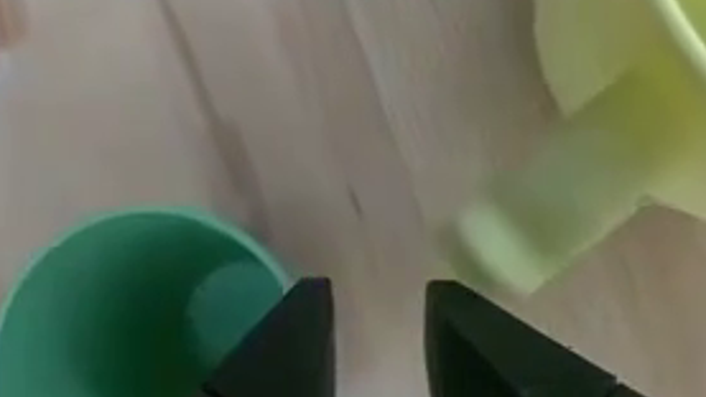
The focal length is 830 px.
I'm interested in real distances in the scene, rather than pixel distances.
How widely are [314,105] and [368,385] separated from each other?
0.11m

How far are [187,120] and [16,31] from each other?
85 millimetres

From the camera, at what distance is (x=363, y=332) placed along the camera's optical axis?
0.33 meters

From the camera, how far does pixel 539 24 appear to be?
17.7cm

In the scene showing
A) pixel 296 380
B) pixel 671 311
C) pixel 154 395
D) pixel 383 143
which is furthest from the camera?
pixel 383 143

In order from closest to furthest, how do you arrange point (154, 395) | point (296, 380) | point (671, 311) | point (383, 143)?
point (296, 380) < point (671, 311) < point (154, 395) < point (383, 143)

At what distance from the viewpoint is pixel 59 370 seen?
0.24 meters

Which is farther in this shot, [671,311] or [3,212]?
[3,212]

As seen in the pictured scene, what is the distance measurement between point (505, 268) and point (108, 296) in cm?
18.5

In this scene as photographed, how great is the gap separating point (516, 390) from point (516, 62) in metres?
0.11

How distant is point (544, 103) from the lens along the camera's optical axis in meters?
0.18

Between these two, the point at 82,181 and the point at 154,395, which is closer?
the point at 154,395

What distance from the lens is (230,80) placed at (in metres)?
0.34

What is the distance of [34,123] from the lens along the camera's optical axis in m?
0.34

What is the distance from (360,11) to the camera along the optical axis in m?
0.18

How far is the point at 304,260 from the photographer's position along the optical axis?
1.083 feet

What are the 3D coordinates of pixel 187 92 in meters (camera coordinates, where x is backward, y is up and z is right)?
(-0.337, 0.043, -0.068)

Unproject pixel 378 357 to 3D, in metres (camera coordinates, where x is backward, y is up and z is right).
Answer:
(-0.326, -0.062, 0.009)

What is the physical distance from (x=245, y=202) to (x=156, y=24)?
0.08 m

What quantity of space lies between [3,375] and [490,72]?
145 millimetres

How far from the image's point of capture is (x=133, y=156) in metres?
0.34

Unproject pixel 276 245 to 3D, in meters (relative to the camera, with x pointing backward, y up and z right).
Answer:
(-0.331, -0.019, -0.031)
